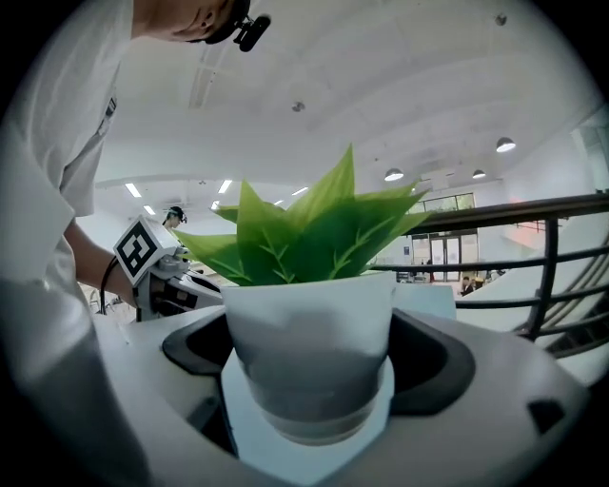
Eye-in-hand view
Input: Estimate the distance between the camera and pixel column 438, row 176.
Output: Approximately 413 cm.
Input: How far is pixel column 207, row 199 to pixel column 292, row 123?
Output: Approximately 513 cm.
Input: How far away from the viewer does pixel column 411, row 276 sit?
Output: Approximately 616 cm.
Input: Pixel column 200, row 127 and pixel column 205, row 216: which of them is farther from the lens?
Output: Pixel column 205, row 216.
Input: Is pixel column 207, row 199 nearer the camera than pixel column 391, row 156, or is it the reverse?
Output: Pixel column 391, row 156.
Input: Please report the distance between the lens and pixel column 292, row 123.
Output: Approximately 271 cm.
Input: Say how far pixel column 205, row 216 is from pixel column 411, row 276.
Output: Approximately 1057 cm.
